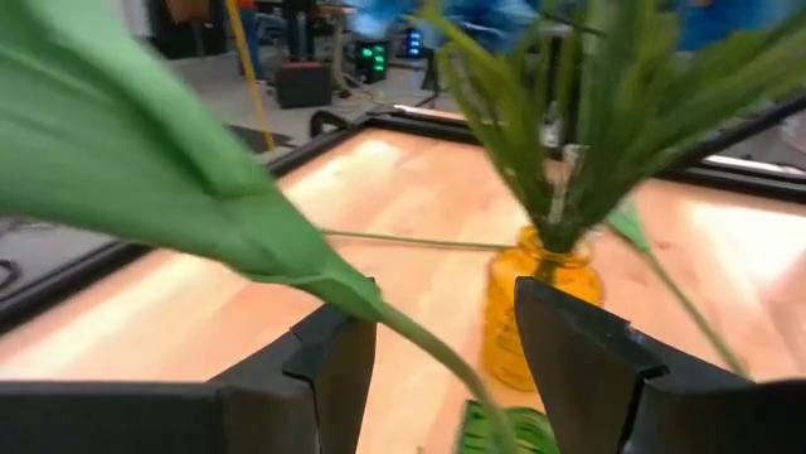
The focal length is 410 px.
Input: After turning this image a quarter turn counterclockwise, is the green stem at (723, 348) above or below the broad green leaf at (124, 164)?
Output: Above.
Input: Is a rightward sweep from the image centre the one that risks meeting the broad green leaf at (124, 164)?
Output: No.
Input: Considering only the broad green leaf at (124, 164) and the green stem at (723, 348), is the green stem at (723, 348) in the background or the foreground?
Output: The background.
